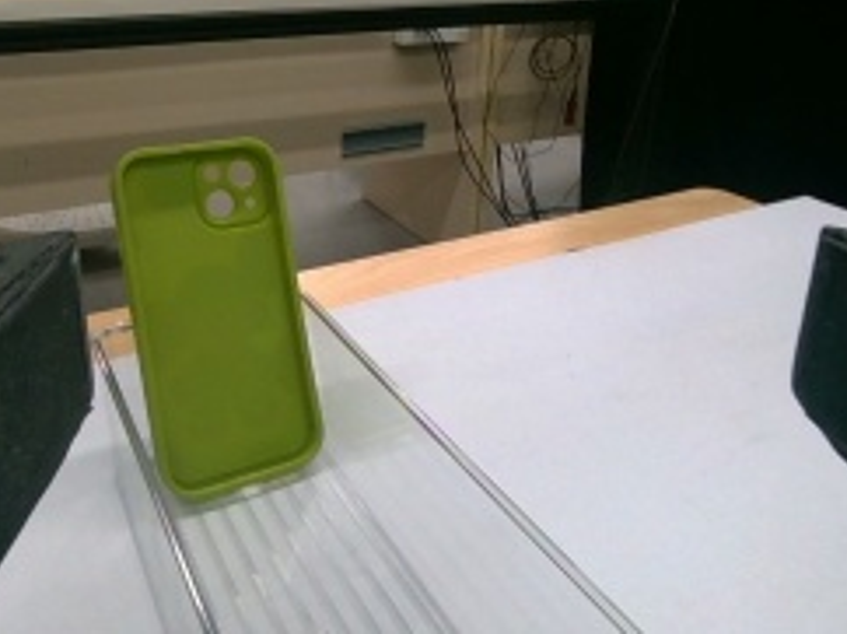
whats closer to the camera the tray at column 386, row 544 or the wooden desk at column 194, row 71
The tray
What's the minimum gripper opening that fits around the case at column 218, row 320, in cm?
7.6 cm
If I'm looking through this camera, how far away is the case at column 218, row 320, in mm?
344 mm
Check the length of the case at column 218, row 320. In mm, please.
157 mm
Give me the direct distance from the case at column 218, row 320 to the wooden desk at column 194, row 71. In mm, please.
1214 mm
